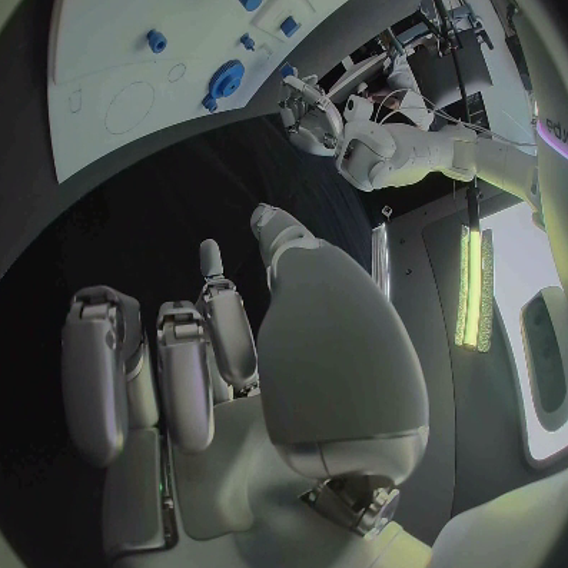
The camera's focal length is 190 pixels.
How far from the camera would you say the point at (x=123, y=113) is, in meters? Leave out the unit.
0.134
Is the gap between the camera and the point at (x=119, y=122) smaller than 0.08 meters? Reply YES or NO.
NO
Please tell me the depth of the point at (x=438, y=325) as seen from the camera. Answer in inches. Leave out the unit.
56.4
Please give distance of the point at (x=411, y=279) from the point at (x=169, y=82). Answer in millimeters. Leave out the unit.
2331
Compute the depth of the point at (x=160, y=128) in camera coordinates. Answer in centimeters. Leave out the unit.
21.4
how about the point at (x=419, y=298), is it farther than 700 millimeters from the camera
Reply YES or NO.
YES
